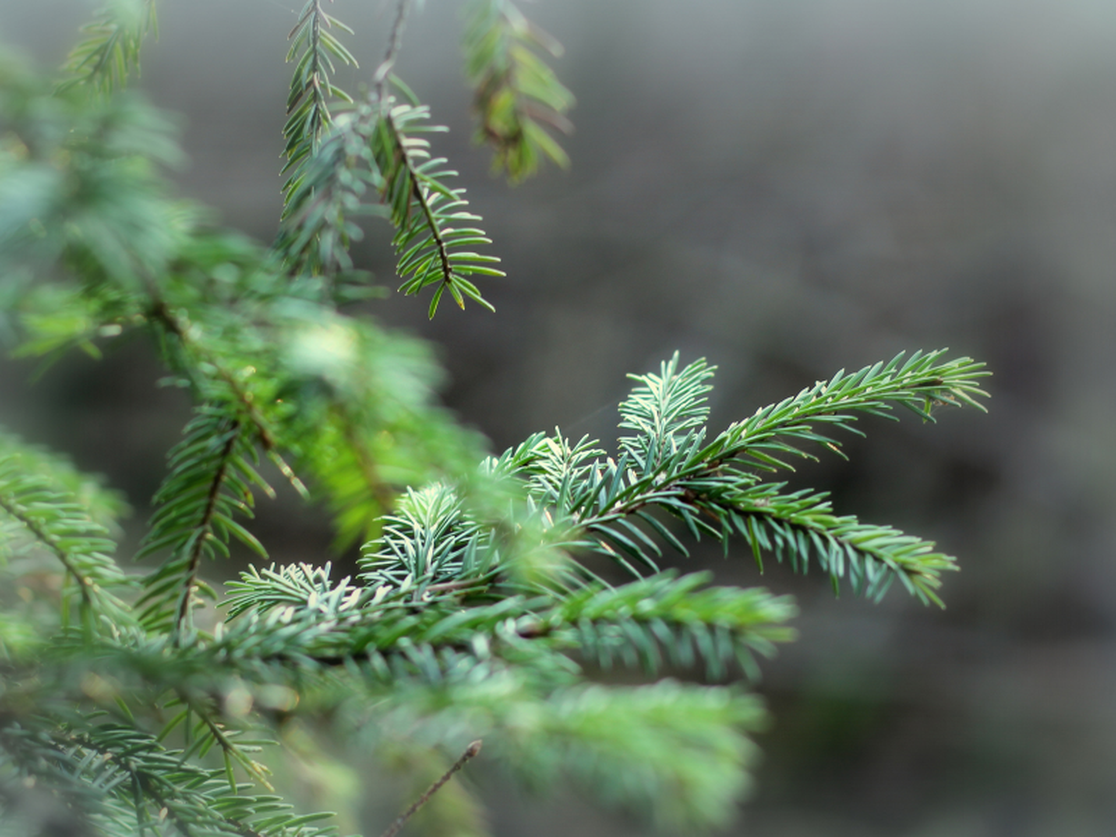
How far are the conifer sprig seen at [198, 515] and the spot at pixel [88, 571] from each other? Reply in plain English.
roughly 4.9 cm
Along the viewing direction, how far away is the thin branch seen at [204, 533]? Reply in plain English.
Around 27.2 cm.
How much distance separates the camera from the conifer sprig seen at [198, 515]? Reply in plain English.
It's roughly 27.1 cm from the lens.
